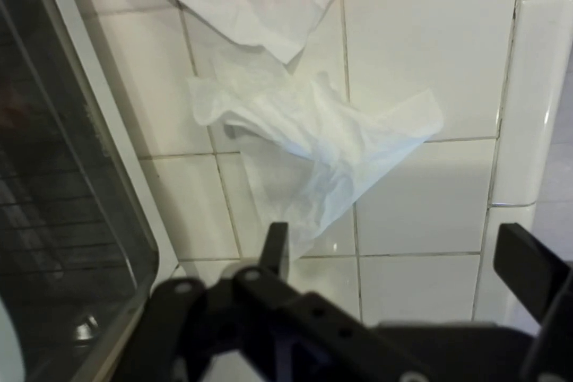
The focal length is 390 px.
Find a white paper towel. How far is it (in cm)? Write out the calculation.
Position in the image: (320, 149)
Edges: (250, 52), (371, 185)
Span in pixels = sqrt((371 - 250)^2 + (185 - 52)^2) = 180 px
Physical span: about 14.4 cm
Distance from the camera = focal length * physical span / span in pixels = 390 * 14.4 / 180 = 31.2 cm
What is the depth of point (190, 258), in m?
0.407
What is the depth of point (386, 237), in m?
0.381
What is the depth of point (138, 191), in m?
0.313
